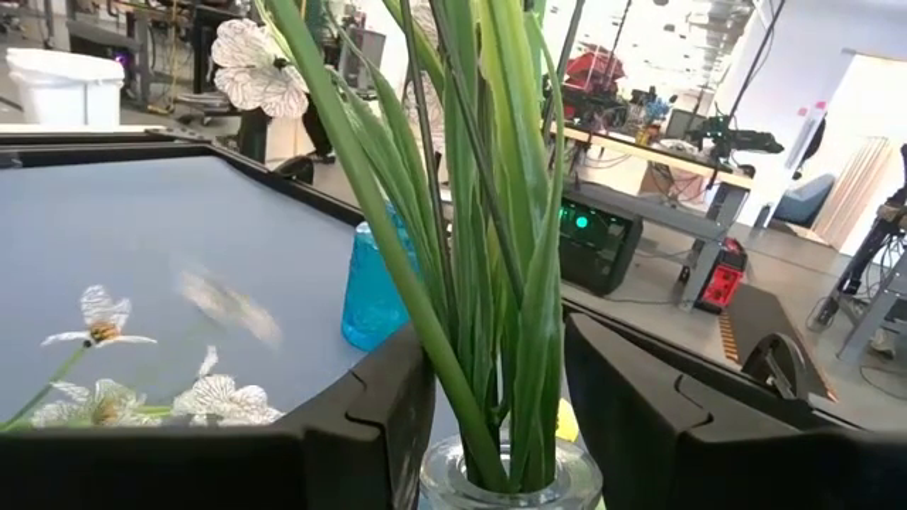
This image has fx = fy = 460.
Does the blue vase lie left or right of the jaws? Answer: left
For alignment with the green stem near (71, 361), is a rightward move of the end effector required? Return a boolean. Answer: False
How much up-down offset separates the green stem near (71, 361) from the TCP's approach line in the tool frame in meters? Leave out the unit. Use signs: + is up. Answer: -0.10
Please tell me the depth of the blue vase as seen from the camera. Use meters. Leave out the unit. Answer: 0.33
